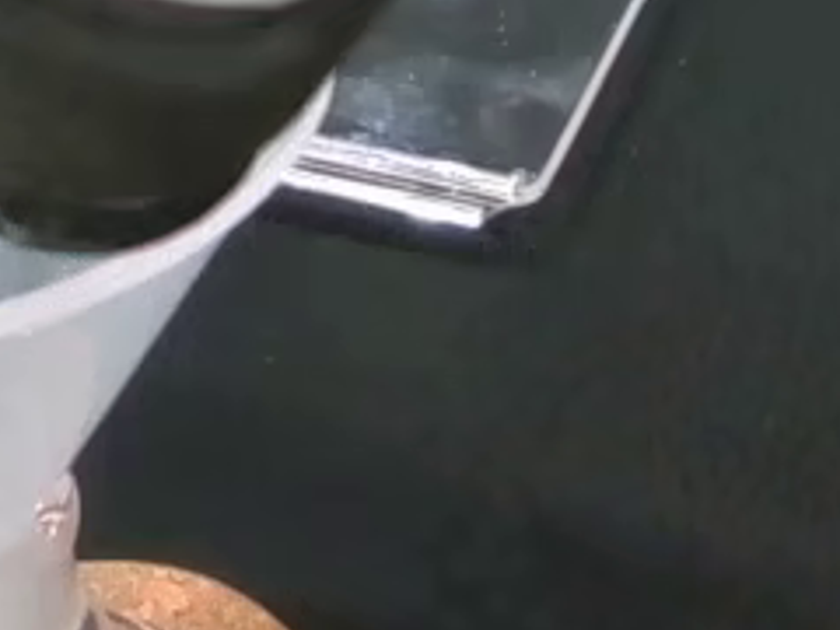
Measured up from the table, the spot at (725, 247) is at 0 millimetres.
